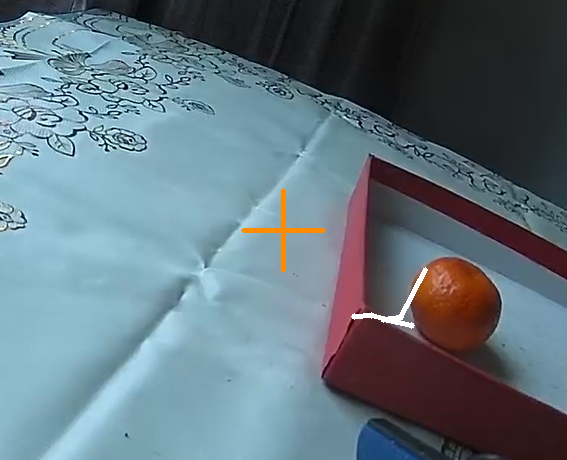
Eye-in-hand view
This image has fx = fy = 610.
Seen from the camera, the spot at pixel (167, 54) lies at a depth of 20.7 inches.
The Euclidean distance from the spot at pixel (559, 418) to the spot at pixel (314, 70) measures 34.9 inches.
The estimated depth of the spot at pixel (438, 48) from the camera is 50.6 inches.
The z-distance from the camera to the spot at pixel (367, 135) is 21.4 inches.
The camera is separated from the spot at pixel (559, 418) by 8.2 inches.
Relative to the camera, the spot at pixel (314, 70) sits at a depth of 40.4 inches.
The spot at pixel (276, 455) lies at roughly 7.3 inches from the camera.
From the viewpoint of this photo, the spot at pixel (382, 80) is 52.2 inches away.
